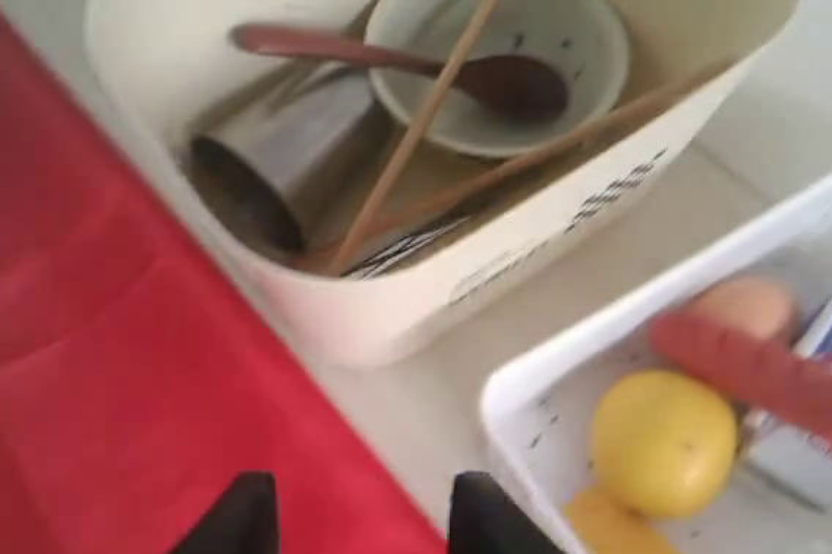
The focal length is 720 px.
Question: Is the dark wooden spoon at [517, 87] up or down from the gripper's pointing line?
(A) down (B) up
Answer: (B) up

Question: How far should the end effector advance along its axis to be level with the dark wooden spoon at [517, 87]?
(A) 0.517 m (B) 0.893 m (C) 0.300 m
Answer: (C) 0.300 m

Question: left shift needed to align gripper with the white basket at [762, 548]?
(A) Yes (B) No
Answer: (B) No

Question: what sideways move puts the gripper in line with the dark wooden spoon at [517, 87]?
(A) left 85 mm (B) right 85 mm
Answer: (B) right 85 mm

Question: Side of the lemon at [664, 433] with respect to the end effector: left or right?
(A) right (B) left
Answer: (A) right

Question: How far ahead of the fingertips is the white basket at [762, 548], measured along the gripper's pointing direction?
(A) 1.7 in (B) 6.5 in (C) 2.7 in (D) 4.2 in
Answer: (B) 6.5 in

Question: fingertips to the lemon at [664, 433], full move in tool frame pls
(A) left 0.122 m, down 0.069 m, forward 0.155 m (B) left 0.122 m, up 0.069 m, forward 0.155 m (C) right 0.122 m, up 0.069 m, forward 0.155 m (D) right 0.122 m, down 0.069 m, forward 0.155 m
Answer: (D) right 0.122 m, down 0.069 m, forward 0.155 m

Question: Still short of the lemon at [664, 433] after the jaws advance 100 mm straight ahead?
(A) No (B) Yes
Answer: (B) Yes

